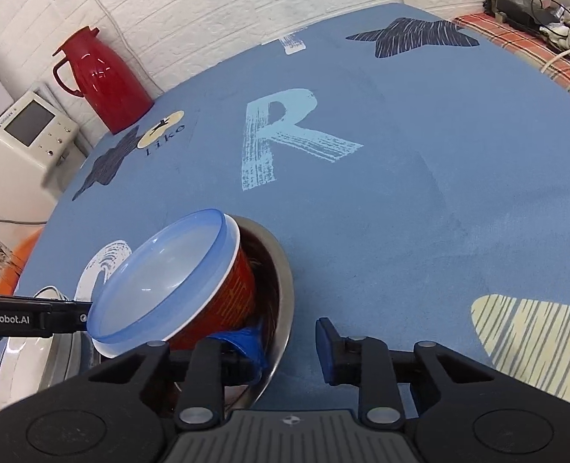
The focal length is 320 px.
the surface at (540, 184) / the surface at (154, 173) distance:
44.2 cm
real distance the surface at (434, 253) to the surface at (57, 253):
52.4 cm
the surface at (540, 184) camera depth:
17.0 cm
